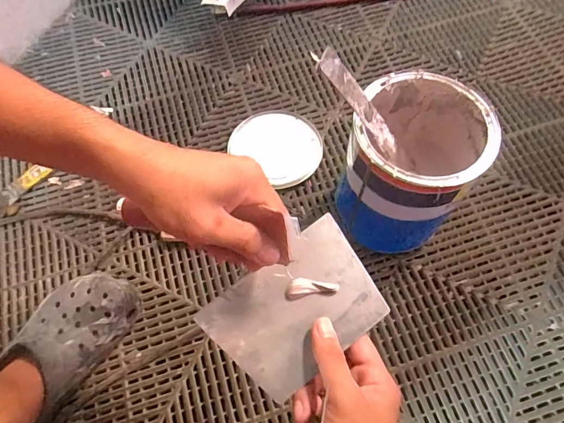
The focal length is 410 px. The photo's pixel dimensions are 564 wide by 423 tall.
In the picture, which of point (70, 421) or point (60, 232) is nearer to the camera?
point (70, 421)

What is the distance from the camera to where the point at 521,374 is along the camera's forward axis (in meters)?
0.53

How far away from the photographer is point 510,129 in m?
0.68

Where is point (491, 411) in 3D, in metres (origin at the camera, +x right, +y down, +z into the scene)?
(0.262, 0.250, 0.517)

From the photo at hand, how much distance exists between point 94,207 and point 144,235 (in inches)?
3.93

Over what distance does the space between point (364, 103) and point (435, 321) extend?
1.037 ft

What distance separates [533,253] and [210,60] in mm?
629

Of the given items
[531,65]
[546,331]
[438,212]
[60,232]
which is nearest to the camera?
[438,212]

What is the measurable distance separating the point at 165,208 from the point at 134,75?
593mm

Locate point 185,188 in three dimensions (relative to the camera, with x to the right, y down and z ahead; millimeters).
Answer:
(-64, -15, 272)

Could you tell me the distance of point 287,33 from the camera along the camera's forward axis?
2.635 feet

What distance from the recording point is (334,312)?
33.4 cm

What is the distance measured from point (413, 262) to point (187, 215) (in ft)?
1.39

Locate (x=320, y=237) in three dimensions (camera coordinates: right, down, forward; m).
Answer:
(0.034, 0.022, 0.361)

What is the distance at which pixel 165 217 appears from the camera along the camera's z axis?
276 mm

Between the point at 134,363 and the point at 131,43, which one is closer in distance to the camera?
the point at 134,363

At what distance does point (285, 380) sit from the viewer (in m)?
0.32

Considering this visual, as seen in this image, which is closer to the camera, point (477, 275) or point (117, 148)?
point (117, 148)

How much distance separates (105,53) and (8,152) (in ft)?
1.87

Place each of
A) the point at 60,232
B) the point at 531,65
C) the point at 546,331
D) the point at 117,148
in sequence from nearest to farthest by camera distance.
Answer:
1. the point at 117,148
2. the point at 546,331
3. the point at 60,232
4. the point at 531,65

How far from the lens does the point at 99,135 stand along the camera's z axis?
275 millimetres

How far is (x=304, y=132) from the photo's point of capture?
0.69 meters

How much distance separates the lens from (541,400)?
1.699ft
